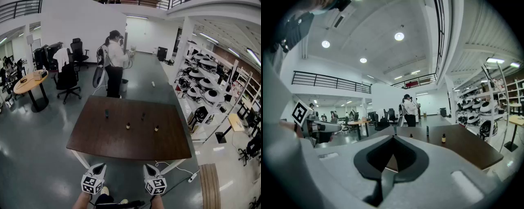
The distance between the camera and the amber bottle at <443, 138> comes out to 1.3 feet.
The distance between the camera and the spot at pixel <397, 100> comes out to 14.1 feet.
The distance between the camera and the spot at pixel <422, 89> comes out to 15.8 feet.
